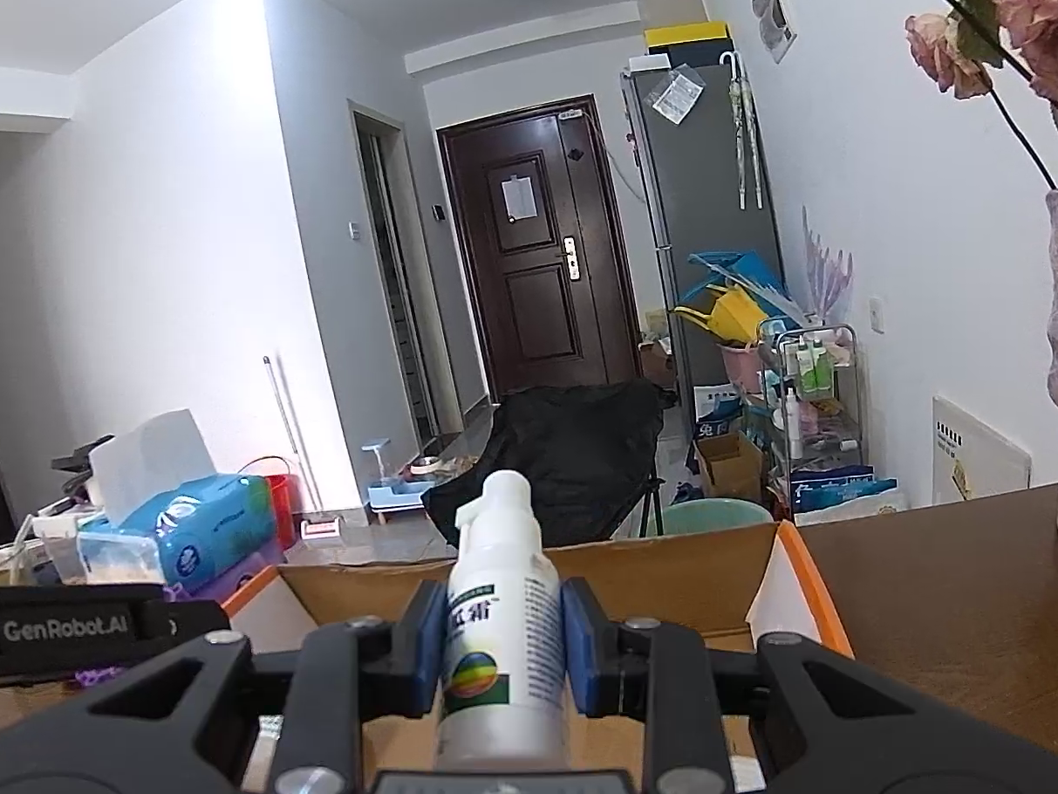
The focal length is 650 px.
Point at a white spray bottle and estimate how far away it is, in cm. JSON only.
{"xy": [503, 648], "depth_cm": 11.2}
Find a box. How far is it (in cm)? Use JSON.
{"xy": [731, 463], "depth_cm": 201.5}
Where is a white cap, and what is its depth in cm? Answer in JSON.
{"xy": [499, 518], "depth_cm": 14.4}
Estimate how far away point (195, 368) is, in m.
2.825
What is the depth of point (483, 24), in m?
3.717
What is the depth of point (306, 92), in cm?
266.1
